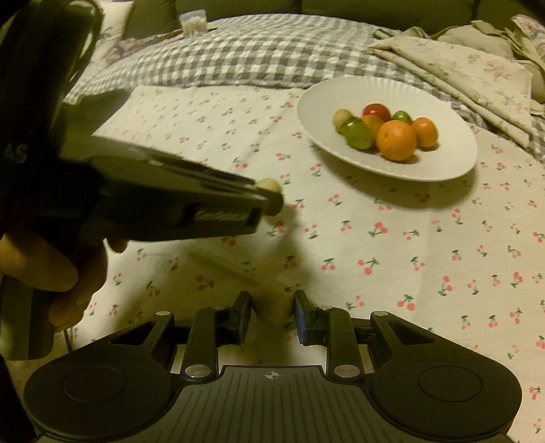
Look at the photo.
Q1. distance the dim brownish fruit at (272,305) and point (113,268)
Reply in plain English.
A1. Estimated: 17.4 centimeters.

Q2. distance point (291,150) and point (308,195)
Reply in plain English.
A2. Estimated: 6.9 centimeters.

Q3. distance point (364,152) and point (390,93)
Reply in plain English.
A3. Estimated: 13.7 centimeters.

